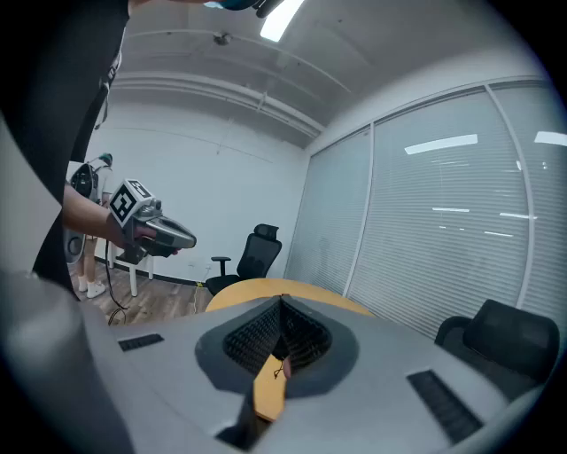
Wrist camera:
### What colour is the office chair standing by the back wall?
The office chair by the back wall is black.

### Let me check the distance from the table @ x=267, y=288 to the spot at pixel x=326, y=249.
Measured in 3D, the distance from the table @ x=267, y=288 to the spot at pixel x=326, y=249 is 0.73 metres.

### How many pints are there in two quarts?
There are four pints in two quarts.

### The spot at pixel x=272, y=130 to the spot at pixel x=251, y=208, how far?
From the spot at pixel x=272, y=130 to the spot at pixel x=251, y=208 it is 1.34 metres.

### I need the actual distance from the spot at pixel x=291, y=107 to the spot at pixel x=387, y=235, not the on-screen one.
The straight-line distance between the spot at pixel x=291, y=107 and the spot at pixel x=387, y=235 is 1.88 metres.

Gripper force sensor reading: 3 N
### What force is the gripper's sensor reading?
The gripper's force sensor is reading 3 N.

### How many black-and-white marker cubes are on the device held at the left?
One

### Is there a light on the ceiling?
Yes, a bright light is on the ceiling.

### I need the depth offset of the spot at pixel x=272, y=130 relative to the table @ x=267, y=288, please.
Relative to the table @ x=267, y=288, the spot at pixel x=272, y=130 is further back by 1.03 metres.

